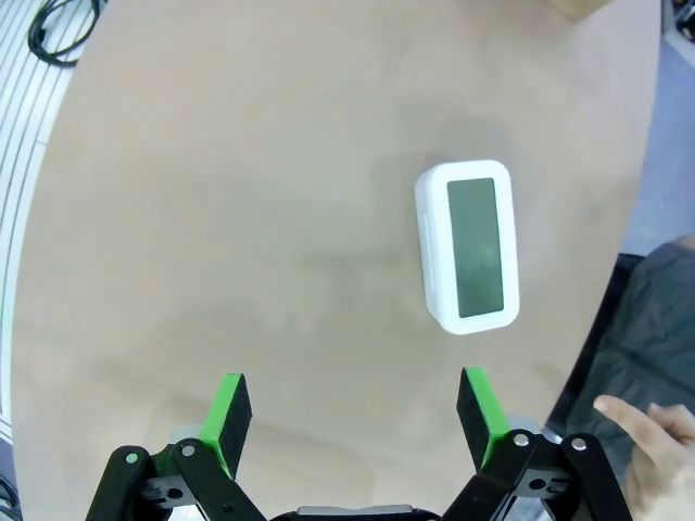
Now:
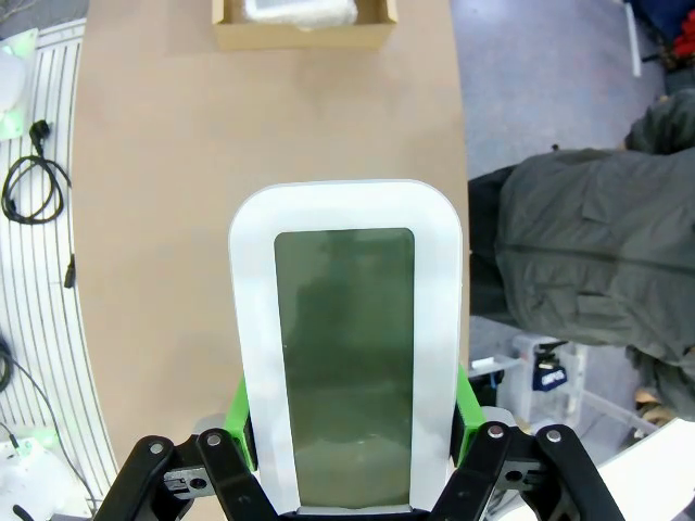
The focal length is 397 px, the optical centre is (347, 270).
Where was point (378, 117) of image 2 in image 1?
[553, 101]
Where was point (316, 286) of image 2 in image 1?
moved
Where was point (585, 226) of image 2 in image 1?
out of view
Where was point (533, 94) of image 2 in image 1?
[648, 191]
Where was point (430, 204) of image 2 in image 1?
moved
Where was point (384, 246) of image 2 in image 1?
moved
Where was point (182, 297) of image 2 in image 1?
[167, 224]
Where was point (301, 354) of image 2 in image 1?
moved
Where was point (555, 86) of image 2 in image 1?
[670, 192]
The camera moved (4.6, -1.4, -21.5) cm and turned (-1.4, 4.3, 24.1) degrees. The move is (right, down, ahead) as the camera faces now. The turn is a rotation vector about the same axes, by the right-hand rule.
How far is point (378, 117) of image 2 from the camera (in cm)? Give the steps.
In image 1: (553, 101)
Lens distortion: too large to triangulate
Estimated depth ≈ 55.0 cm
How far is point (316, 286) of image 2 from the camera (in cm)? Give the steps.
In image 1: it moved, so can't triangulate
Estimated depth ≈ 10.5 cm
